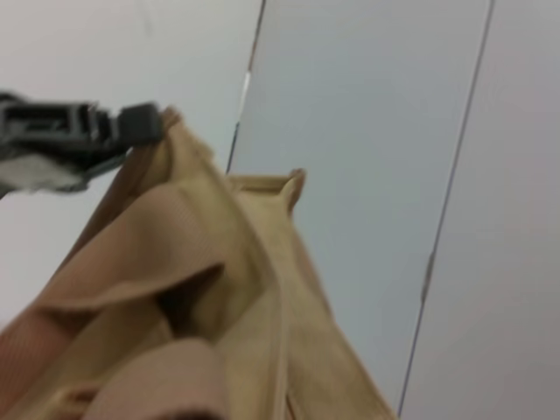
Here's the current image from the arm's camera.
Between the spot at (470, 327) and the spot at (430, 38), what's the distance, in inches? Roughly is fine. 12 inches
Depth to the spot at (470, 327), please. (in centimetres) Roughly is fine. 50 centimetres
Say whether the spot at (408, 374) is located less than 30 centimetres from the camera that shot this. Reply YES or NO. NO
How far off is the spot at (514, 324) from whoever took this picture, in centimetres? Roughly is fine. 47 centimetres
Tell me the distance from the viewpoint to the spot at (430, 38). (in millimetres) 566 millimetres
